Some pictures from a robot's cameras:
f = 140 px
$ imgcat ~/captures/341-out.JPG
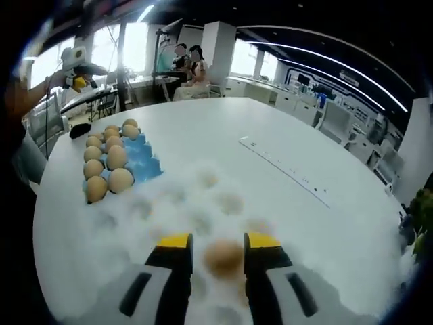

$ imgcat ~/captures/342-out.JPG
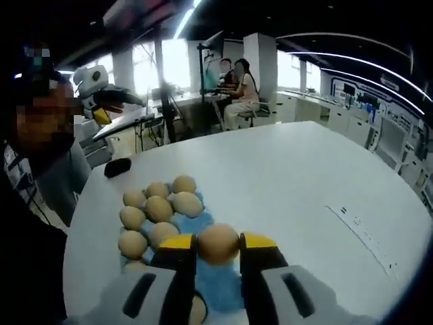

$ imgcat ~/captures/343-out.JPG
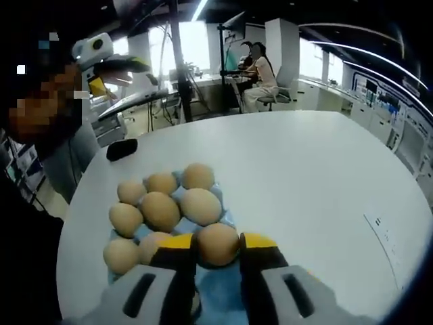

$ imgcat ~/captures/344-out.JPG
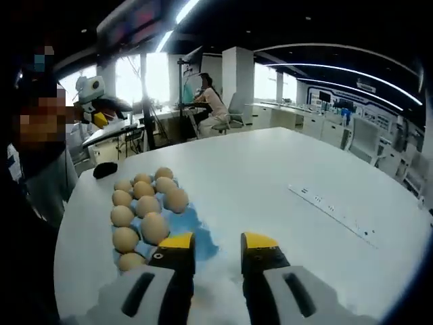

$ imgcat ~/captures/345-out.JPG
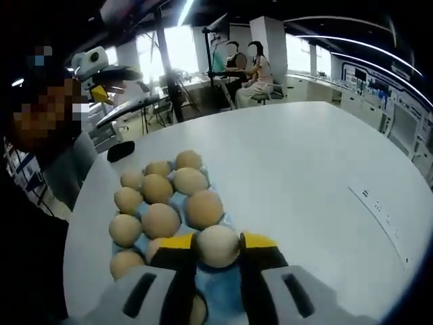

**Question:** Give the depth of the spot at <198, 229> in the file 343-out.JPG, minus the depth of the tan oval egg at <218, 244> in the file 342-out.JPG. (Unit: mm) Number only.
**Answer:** 30

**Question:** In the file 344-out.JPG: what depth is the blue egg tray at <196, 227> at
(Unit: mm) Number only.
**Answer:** 195

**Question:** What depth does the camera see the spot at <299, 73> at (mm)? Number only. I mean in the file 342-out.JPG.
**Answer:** 4148

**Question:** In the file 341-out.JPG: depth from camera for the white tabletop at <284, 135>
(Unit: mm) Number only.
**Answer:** 472

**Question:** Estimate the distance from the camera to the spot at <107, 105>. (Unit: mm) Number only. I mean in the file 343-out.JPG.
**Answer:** 1850

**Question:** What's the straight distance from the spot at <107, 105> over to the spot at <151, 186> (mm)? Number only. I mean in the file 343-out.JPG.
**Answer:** 2835

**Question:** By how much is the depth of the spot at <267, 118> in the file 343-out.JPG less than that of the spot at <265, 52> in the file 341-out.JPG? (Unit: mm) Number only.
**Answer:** 4185

